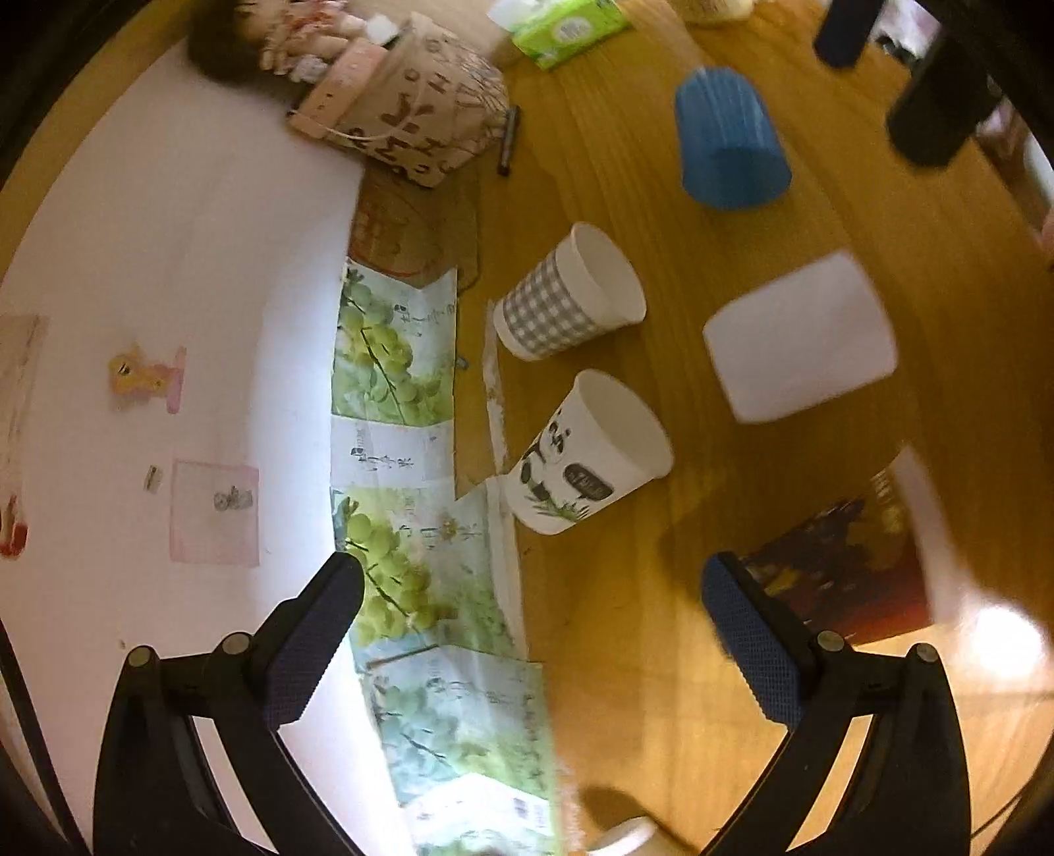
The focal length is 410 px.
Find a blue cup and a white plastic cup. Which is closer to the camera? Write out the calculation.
Blue cup: pixel (728, 132), depth ~ 16.0 cm
White plastic cup: pixel (593, 454), depth ~ 20.0 cm
Compare the depths: 16.0 < 20.0
Answer: blue cup
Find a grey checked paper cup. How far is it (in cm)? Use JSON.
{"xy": [567, 297], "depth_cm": 22.4}
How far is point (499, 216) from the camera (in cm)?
35.8
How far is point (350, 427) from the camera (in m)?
0.320
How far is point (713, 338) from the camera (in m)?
0.179
